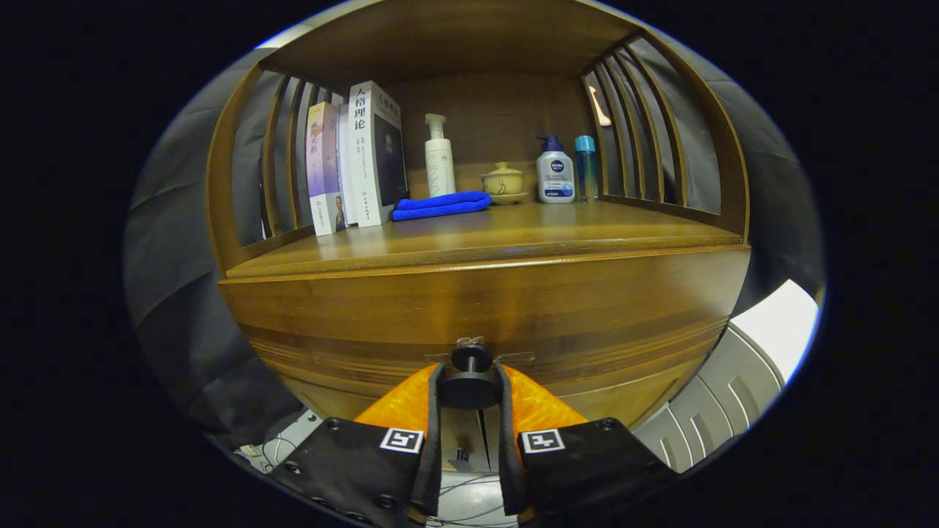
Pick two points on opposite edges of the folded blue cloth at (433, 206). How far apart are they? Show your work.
Actual size ≈ 13.2 cm
Edges: (392, 212), (491, 198)
Size in pixels = √((491 − 392)² + (212 − 198)²) = 100 px
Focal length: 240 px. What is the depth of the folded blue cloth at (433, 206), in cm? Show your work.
Distance = focal length × actual size / size in pixels = 240 × 13.2 / 100 = 31.7 cm
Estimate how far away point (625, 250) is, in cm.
13.0
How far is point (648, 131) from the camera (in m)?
0.21
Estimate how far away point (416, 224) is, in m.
0.25
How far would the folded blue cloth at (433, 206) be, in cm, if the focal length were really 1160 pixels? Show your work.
Distance = focal length × actual size / size in pixels = 1160 × 13.2 / 100 = 153.1 cm
